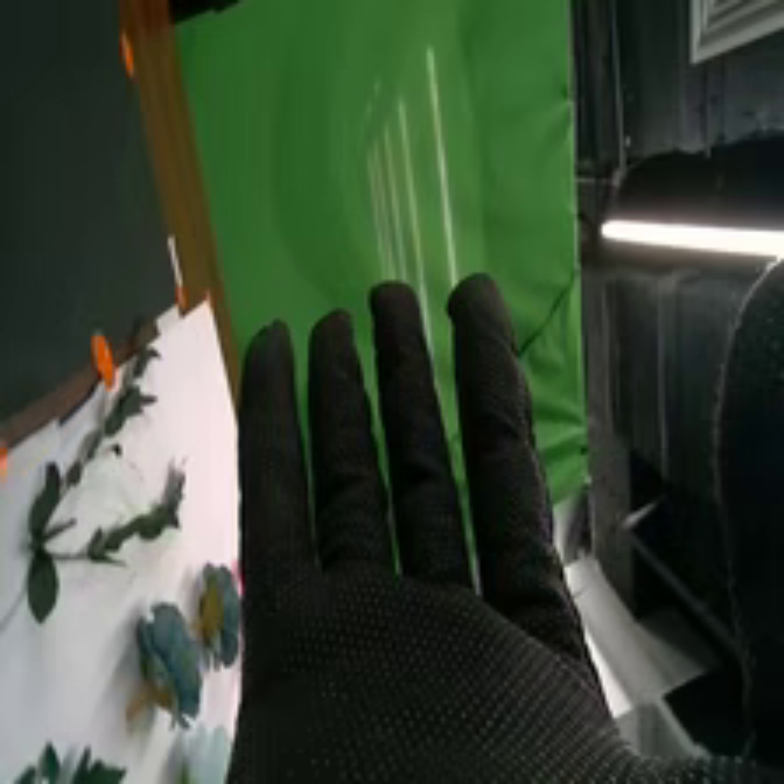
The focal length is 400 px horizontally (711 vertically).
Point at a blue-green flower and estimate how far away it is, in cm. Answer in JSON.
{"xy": [166, 652], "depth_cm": 21.0}
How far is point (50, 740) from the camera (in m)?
0.16
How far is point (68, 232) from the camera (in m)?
0.22
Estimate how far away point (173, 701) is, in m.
0.21
